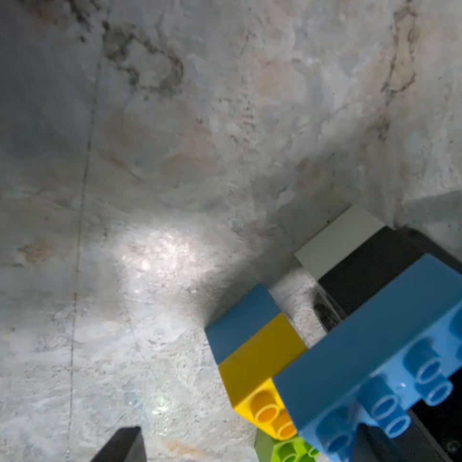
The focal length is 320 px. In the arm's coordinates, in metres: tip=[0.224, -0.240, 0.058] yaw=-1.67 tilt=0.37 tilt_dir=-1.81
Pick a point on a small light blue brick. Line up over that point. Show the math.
Small light blue brick: at (257, 308)
Where the gripper would land: (225, 384)
Error right in the picture ≈ 0.019 m
Error up in the picture ≈ 0.013 m
Picture right, in the arm's axes = (cos(yaw), sin(yaw)) = (cos(-1.67), sin(-1.67)) = (-0.099, -0.995)
Picture up, in the arm's axes = (-sin(yaw), cos(yaw)) = (0.995, -0.099)
Move = error right × picture right + error up × picture up = 0.019 × (-0.099, -0.995) + 0.013 × (0.995, -0.099) = (0.011, -0.020) m
New position = tip + move = (0.224, -0.240) + (0.011, -0.020) = (0.235, -0.260) m
Distance to move = √(0.011² + (-0.020)²) = 0.023 m
Lined up before the move (within 0.02 m)? 0.023 ≥ 0.02, so no
